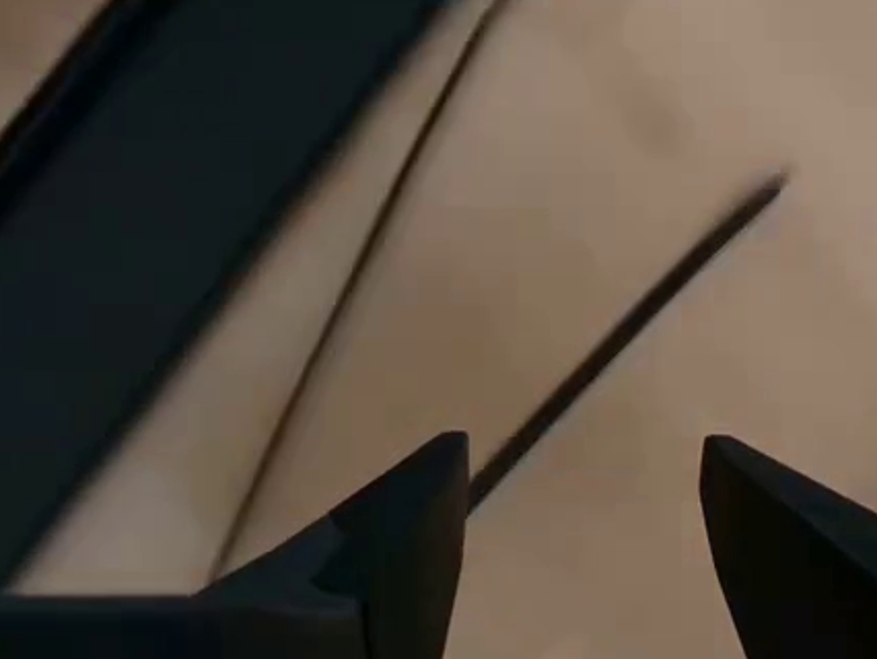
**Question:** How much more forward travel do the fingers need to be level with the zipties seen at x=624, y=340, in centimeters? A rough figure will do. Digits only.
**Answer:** 6

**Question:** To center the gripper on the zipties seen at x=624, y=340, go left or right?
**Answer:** right

